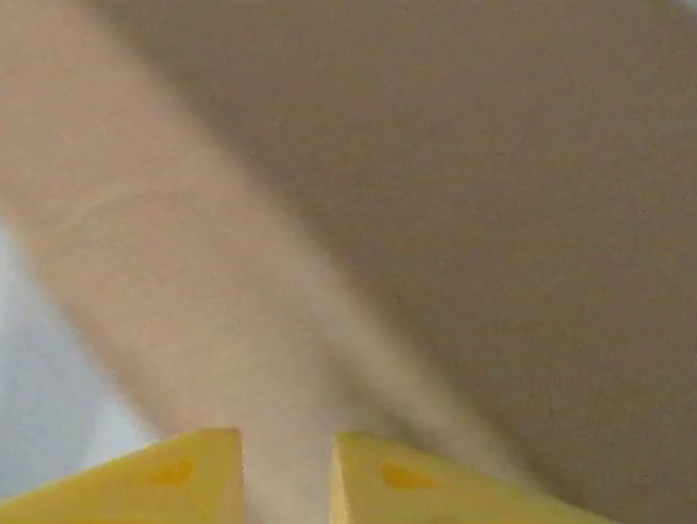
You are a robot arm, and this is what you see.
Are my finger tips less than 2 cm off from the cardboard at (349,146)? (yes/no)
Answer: no
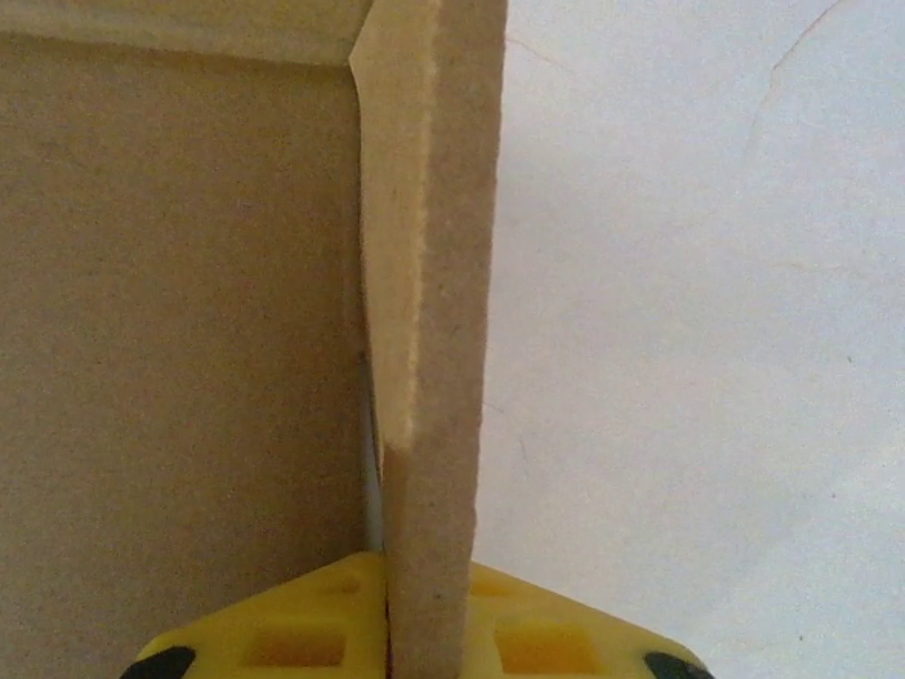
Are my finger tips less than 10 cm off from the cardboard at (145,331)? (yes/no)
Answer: yes
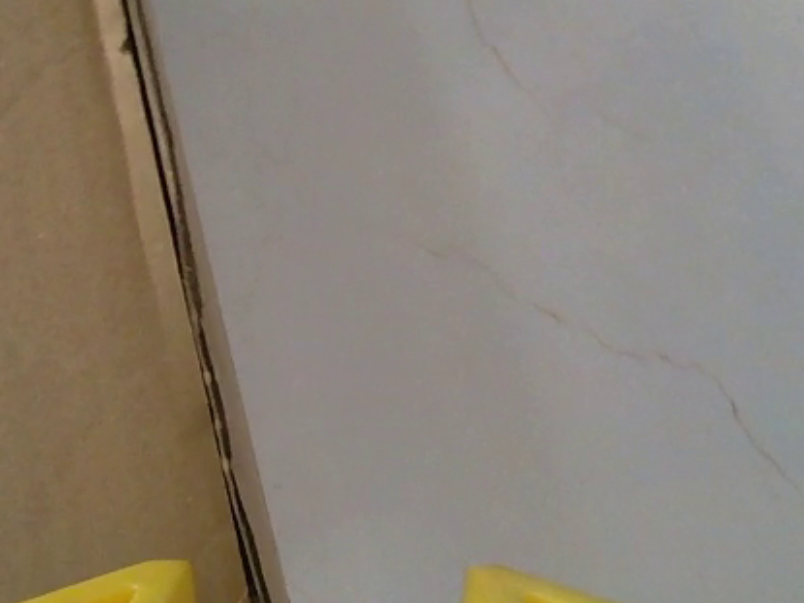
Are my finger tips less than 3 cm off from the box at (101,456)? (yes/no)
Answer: no
